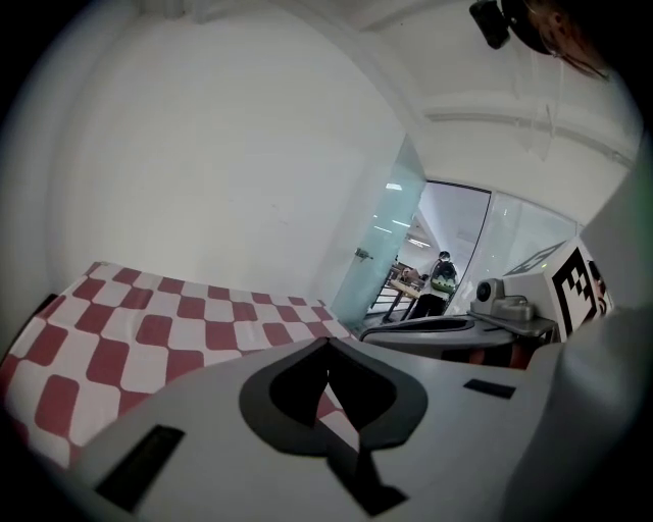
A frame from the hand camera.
I'm wondering how far the spot at pixel (307,240) is from the spot at pixel (450,338). (Unit: centimeters) Roughly is fine. Spell it out.
Answer: one hundred sixteen centimetres
I'm wondering how far the spot at pixel (391,252) is from the spot at pixel (327,272). (Unit: centimeters) Roughly is fine. Spell it out.
Answer: ninety-four centimetres
I'm wondering how far the spot at pixel (349,236) is from the spot at pixel (422,320). (Unit: centimeters) Roughly is fine. Spell it out.
Answer: one hundred thirty-four centimetres
the camera and the spot at pixel (391,252) less than 300 centimetres apart? Answer yes or no.
Answer: yes
